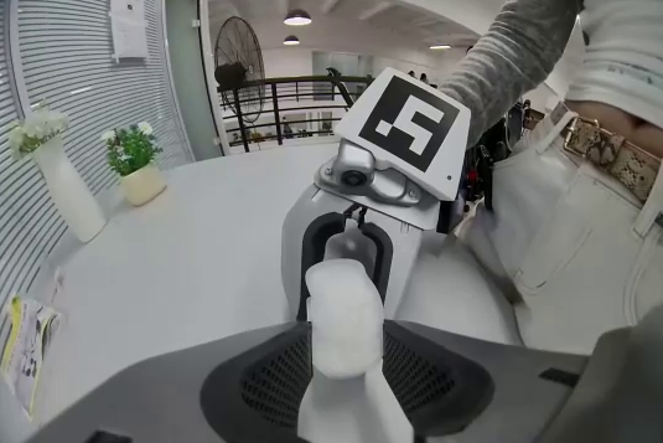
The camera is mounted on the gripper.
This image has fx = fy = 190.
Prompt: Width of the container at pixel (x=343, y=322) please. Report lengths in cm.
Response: Somewhere near 4.2 cm.

